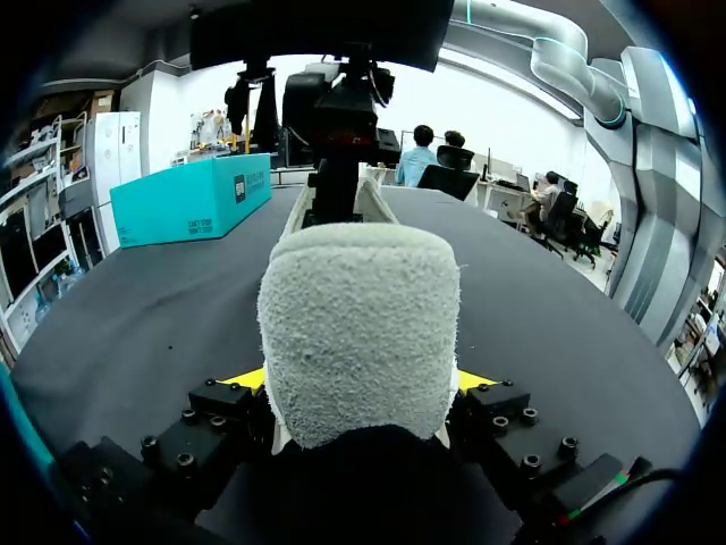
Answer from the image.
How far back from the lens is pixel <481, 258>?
0.336 metres
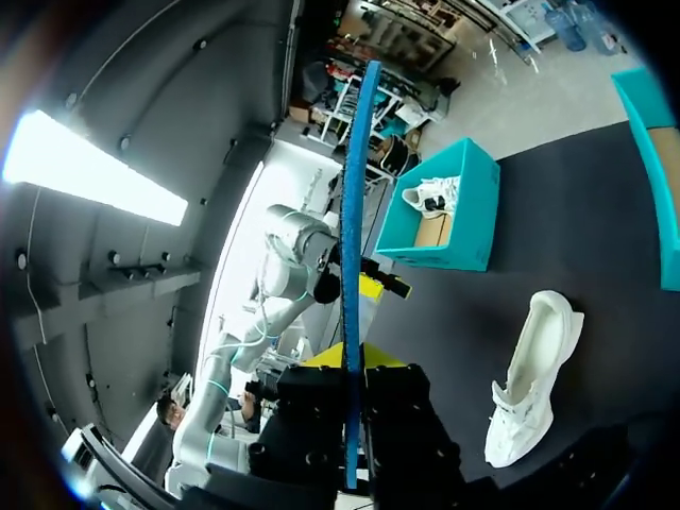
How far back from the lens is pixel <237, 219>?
4.213 metres
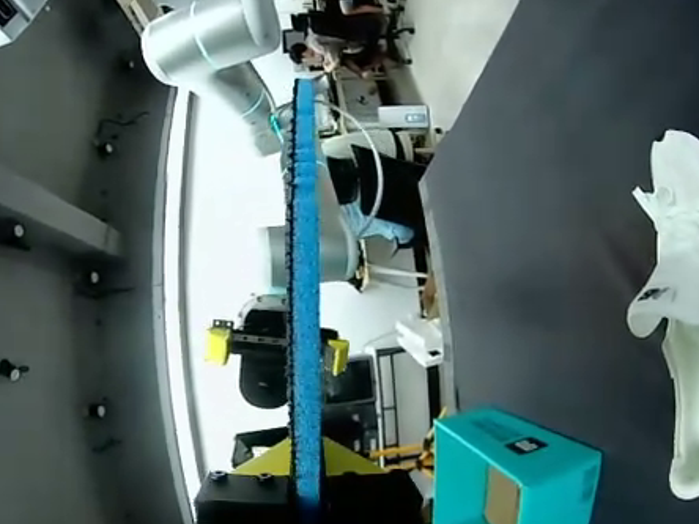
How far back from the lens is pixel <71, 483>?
1.524 metres
